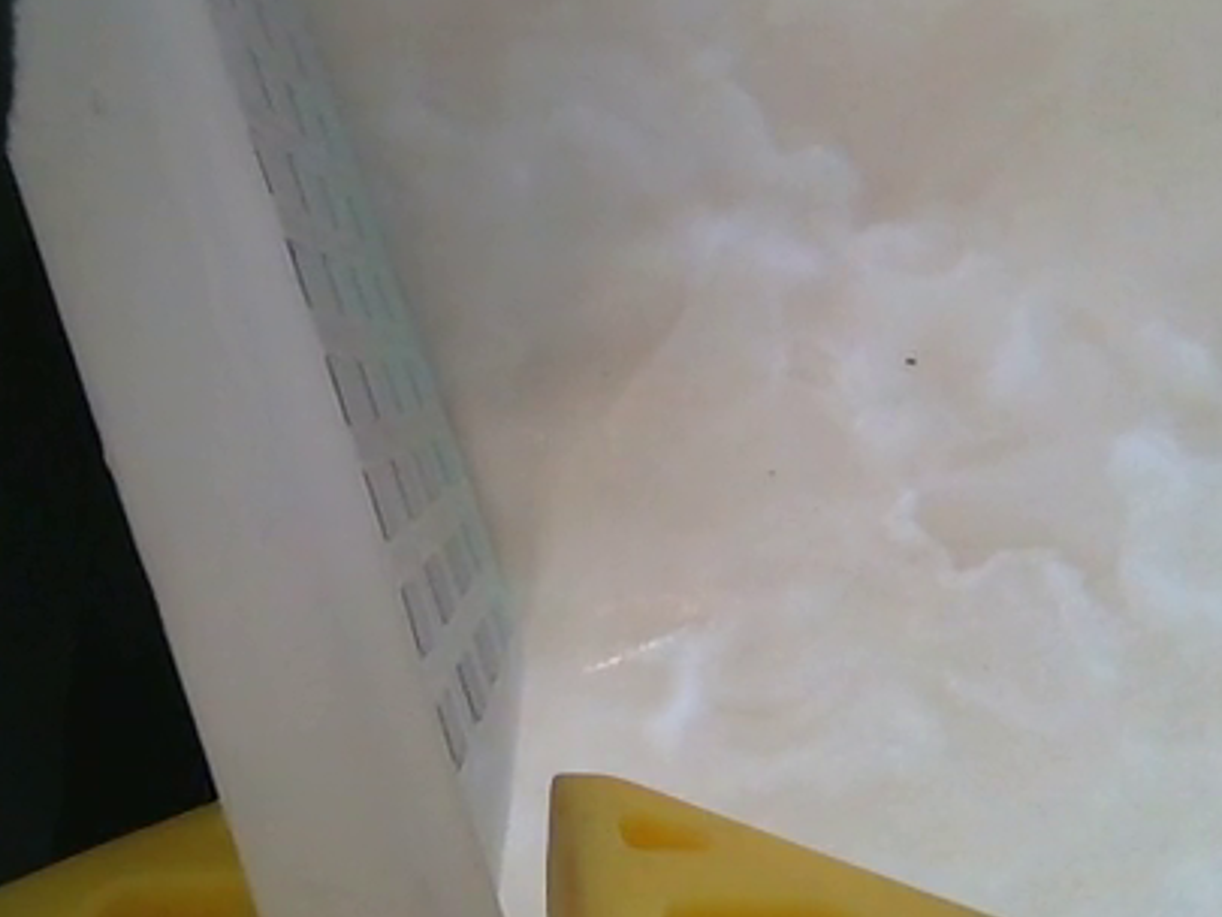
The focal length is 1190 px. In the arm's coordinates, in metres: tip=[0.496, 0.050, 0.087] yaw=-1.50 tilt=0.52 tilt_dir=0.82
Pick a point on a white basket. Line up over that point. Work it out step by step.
White basket: pixel (230, 387)
Where the gripper would land: (666, 614)
Offset right in the image ≈ -0.002 m
Offset up in the image ≈ 0.036 m
Image right, in the arm's axes = (cos(yaw), sin(yaw)) = (cos(-1.50), sin(-1.50)) = (0.071, -0.997)
Image up, in the arm's axes = (-sin(yaw), cos(yaw)) = (0.997, 0.071)
Move = offset right * image right + offset up * image up = -0.002 * (0.071, -0.997) + 0.036 * (0.997, 0.071) = (0.036, 0.005) m
Goal = tip + move = (0.496, 0.050) + (0.036, 0.005) = (0.532, 0.055) m
Length of the move = sqrt(0.036^2 + 0.005^2) = 0.036 m
Already lined up (within 0.02 m)? 0.036 >= 0.02, so no
